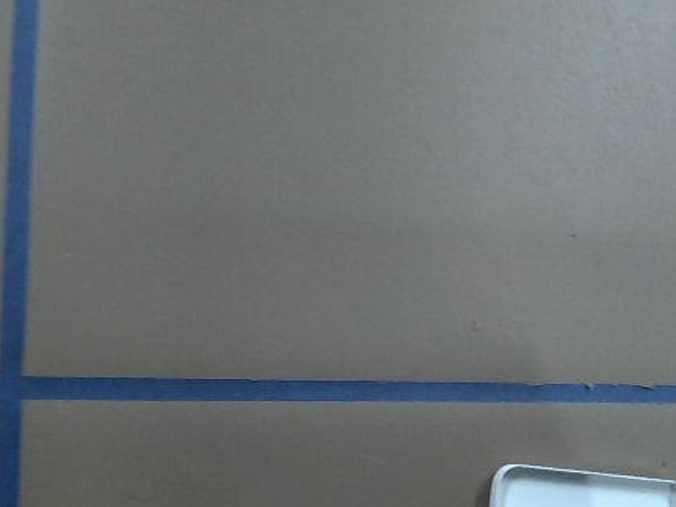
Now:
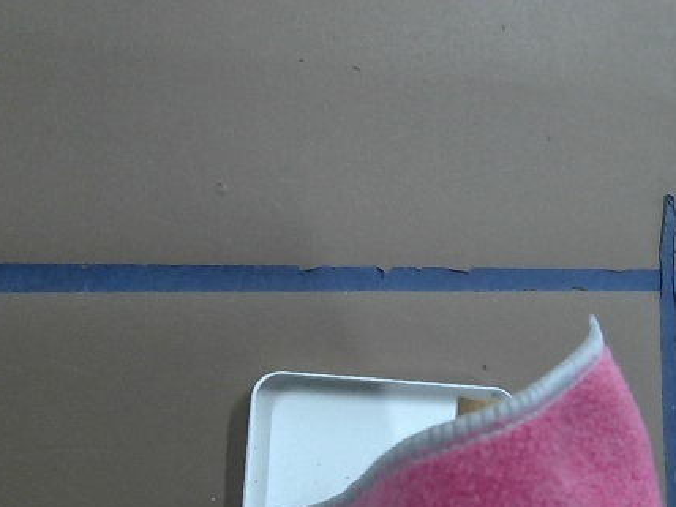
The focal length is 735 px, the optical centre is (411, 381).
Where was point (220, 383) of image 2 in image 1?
[470, 471]
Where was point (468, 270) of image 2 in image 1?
[652, 387]
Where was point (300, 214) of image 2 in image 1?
[530, 344]
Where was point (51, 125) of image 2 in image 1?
[364, 282]
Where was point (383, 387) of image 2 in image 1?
[588, 478]
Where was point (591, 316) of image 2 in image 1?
out of view
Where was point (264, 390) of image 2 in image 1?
[503, 478]
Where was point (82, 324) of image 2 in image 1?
[379, 425]
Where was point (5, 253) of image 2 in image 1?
[331, 373]
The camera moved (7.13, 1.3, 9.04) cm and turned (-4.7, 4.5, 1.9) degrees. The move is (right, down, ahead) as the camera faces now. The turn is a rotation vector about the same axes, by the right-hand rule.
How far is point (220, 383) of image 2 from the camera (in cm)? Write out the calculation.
Match in image 1: (470, 471)
Lens distortion: small
With the camera's turn undone = (470, 471) rotated by (4.7, -4.5, -1.9) degrees = (414, 409)
Parallax in x = 414 - 220 = 194 px
Pixels from centre = 414 - 411 = 3 px
Depth = (focal length * move right - pixels from centre * move ahead) / parallax = (735 * 7.13 - 3 * 9.04) / 194 = (5240.55 - 27.12) / 194 = 5213.43 / 194 = 26.9 cm
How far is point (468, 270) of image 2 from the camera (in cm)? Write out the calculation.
Match in image 1: (652, 387)
Lens distortion: small
With the camera's turn undone = (652, 387) rotated by (4.7, -4.5, -1.9) degrees = (589, 320)
Parallax in x = 589 - 468 = 121 px
Pixels from centre = 589 - 411 = 178 px
Depth = (focal length * move right - pixels from centre * move ahead) / parallax = (735 * 7.13 - 178 * 9.04) / 121 = (5240.55 - 1609.12) / 121 = 3631.43 / 121 = 30.0 cm
